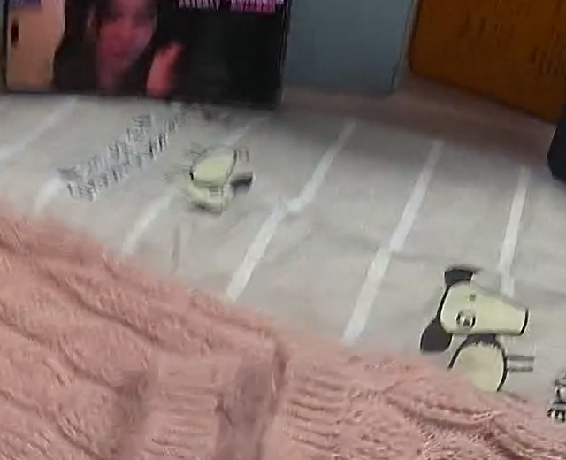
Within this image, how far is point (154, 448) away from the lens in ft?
0.49

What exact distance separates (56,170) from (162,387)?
15.5 centimetres

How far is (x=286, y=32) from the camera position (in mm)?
350

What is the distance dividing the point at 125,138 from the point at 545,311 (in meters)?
0.21

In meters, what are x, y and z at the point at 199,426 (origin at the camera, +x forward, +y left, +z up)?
(0.154, 0.020, -0.047)

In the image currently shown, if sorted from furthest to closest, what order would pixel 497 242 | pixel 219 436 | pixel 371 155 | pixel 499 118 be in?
pixel 499 118 → pixel 371 155 → pixel 497 242 → pixel 219 436

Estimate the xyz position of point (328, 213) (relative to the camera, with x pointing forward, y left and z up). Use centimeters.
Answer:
(28.9, -2.0, 0.7)

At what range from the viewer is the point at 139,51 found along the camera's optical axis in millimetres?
350

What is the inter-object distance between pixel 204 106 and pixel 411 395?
234mm

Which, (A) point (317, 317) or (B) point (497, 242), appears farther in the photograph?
(B) point (497, 242)

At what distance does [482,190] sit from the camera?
0.32 meters

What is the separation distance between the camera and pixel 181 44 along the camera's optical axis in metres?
0.35

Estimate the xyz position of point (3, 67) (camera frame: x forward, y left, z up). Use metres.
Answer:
(0.356, 0.160, 0.100)

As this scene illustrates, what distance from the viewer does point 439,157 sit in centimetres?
33.7

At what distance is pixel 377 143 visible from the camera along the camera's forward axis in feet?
1.12

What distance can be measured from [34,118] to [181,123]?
0.08 meters

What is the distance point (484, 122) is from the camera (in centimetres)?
37.8

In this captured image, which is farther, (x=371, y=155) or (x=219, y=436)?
(x=371, y=155)

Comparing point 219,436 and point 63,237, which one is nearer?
point 219,436

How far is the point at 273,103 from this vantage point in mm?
359

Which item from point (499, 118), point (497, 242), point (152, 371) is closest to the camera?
point (152, 371)

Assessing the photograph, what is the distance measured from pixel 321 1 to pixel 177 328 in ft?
0.76

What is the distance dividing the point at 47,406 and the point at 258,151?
0.18 meters
